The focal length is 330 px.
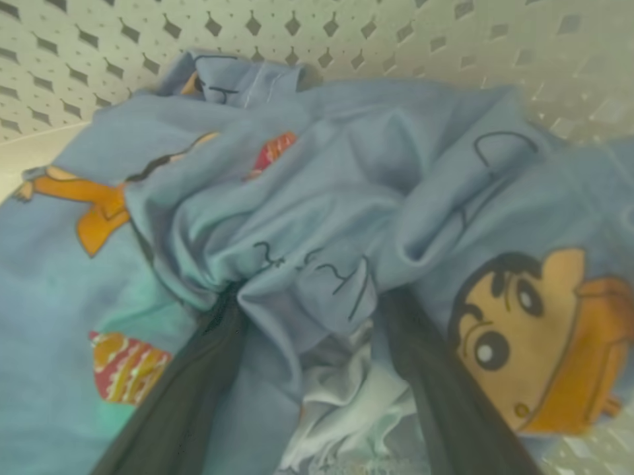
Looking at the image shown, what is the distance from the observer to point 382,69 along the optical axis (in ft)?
0.367

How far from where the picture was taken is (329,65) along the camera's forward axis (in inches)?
4.34

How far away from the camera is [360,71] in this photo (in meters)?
0.113

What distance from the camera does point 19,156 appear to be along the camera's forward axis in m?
0.134

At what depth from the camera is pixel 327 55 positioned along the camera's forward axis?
4.13 inches

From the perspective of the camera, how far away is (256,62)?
4.25 inches

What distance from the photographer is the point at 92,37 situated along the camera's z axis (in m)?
0.088

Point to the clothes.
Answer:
(331, 185)
